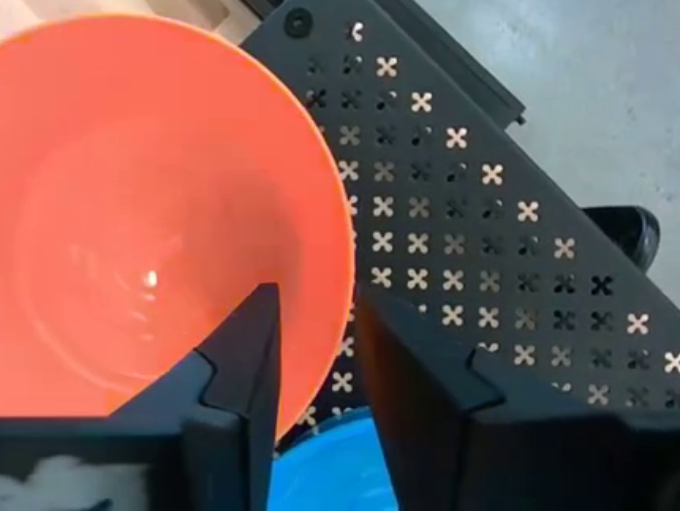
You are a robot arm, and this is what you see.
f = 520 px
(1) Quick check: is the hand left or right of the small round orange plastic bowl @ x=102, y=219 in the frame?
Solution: Right.
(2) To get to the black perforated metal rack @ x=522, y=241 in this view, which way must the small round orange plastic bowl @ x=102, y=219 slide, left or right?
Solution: Right.
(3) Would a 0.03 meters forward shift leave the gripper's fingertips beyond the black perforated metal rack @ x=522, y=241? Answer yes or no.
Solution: No.
